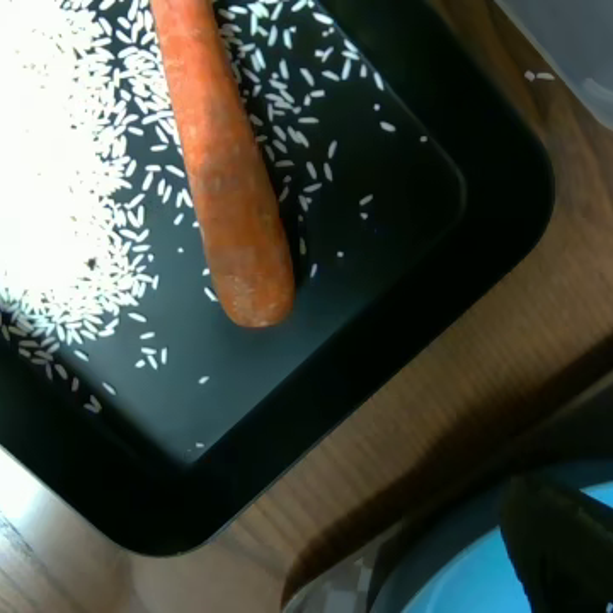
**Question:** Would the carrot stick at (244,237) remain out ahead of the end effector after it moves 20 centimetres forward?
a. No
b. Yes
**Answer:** a

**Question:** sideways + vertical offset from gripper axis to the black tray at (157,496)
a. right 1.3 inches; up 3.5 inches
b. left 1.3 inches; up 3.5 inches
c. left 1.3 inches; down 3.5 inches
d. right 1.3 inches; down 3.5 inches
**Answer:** c

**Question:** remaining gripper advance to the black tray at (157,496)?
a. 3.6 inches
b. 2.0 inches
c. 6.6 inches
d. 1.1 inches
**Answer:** a

